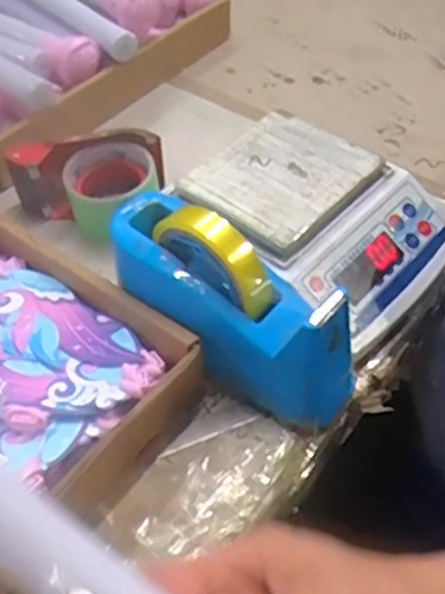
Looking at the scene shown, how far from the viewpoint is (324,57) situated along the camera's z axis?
0.827m

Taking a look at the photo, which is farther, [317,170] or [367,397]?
[317,170]

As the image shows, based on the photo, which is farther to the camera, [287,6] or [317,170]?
[287,6]

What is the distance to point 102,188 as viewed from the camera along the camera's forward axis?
65.7 centimetres

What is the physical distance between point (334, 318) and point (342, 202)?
145 mm

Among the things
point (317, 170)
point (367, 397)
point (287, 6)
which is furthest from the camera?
point (287, 6)

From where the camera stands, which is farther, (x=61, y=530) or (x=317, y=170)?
(x=317, y=170)

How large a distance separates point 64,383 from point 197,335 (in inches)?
3.88

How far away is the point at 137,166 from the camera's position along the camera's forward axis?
645mm

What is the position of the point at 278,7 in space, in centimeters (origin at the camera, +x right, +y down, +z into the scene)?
(8.2, -42.0, 93.4)

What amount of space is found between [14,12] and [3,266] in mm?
425

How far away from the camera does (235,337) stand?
18.63 inches

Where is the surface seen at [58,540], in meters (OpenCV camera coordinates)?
(-0.061, 0.090, 0.261)

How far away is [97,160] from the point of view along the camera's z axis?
2.115ft

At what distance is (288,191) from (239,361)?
15.8 cm

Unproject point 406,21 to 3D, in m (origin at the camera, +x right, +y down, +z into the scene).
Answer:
(0.249, -0.372, 0.867)

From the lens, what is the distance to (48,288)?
54.5 cm

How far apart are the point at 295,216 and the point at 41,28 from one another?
0.436m

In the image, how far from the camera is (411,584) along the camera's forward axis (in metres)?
0.292

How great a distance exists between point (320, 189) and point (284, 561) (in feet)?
1.103

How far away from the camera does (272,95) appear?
2.571 ft

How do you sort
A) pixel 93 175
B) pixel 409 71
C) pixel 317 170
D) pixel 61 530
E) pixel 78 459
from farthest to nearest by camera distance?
pixel 409 71
pixel 93 175
pixel 317 170
pixel 78 459
pixel 61 530

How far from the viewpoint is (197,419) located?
50.7 cm
